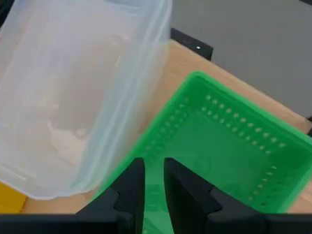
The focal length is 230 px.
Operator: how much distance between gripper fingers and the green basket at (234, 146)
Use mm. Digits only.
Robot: 137
